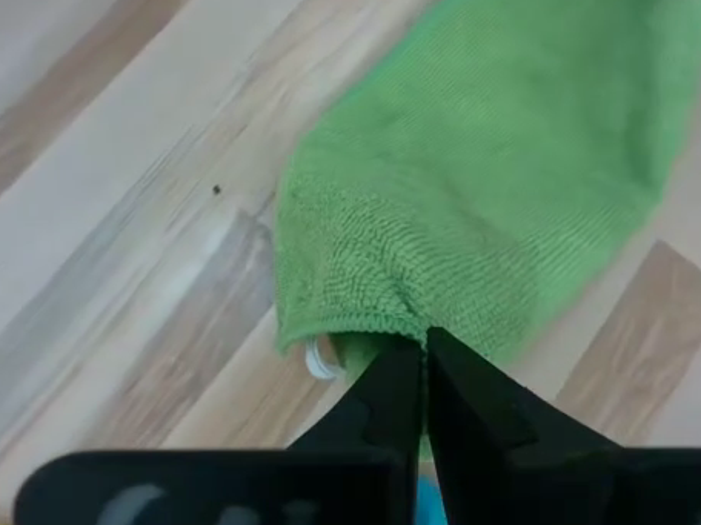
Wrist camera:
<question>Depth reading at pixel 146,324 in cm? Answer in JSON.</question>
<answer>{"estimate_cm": 22.8}</answer>
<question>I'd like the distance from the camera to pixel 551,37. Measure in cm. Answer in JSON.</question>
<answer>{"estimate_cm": 24.9}</answer>
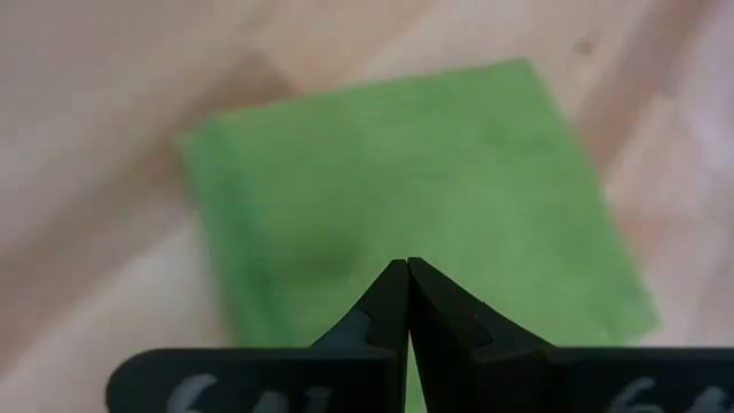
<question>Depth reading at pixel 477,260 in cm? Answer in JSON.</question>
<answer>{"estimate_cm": 15.7}</answer>
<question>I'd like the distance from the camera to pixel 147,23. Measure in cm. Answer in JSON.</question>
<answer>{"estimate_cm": 13.2}</answer>
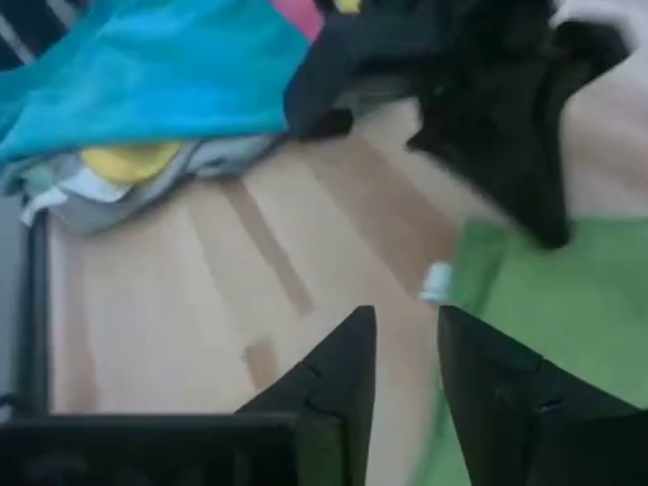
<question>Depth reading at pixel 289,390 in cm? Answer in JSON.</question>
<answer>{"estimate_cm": 6.4}</answer>
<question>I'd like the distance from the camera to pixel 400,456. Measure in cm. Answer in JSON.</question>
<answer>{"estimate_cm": 17.1}</answer>
